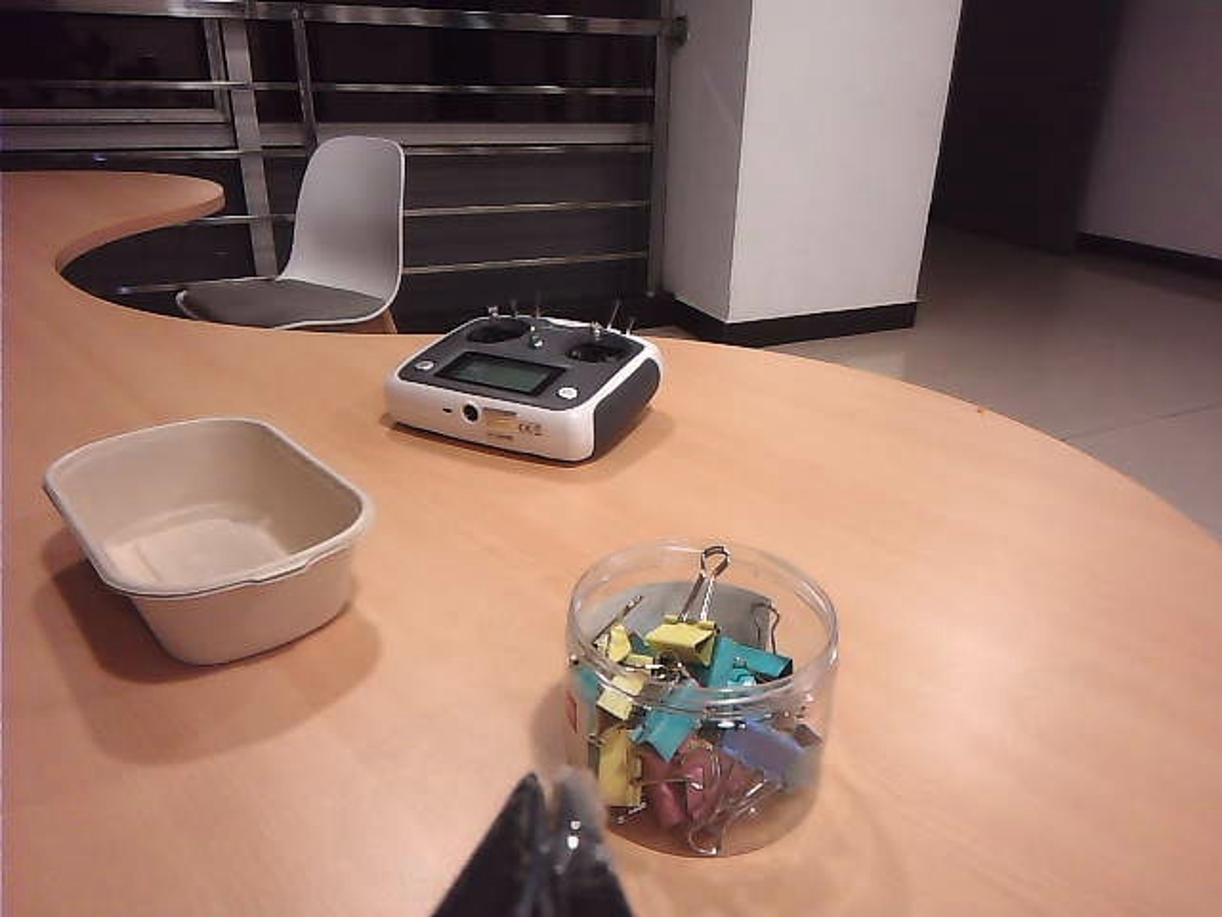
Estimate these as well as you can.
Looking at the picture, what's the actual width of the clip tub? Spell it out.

Nine centimetres

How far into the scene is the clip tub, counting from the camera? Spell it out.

Twenty-eight centimetres

